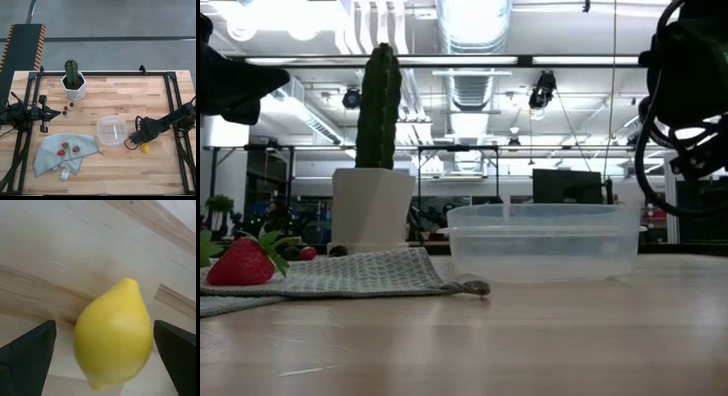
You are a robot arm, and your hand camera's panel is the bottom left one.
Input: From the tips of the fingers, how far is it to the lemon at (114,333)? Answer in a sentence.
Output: Measured from the fingertips, the lemon at (114,333) is 1.9 centimeters away.
